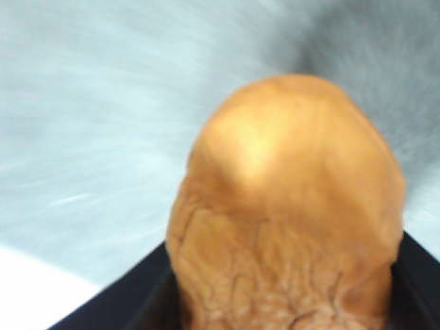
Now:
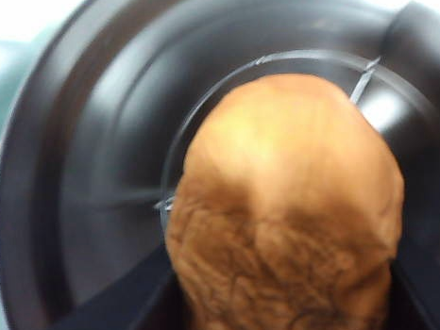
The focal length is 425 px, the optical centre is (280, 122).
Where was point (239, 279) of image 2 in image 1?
moved
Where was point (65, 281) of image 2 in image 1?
out of view
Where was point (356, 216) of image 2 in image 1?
moved
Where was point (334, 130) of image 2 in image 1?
moved
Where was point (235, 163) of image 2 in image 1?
moved
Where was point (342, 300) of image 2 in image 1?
moved
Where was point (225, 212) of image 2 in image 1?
moved
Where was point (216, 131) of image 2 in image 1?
moved
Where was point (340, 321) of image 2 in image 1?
moved
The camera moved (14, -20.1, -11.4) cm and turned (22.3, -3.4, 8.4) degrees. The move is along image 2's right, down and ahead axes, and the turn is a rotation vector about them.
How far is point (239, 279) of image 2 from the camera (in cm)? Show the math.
Match in image 1: it moved, so can't triangulate
Estimated depth ~ 7.3 cm
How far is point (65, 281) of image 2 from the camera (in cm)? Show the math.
Match in image 1: out of view, so can't triangulate
Estimated depth ~ 10.8 cm
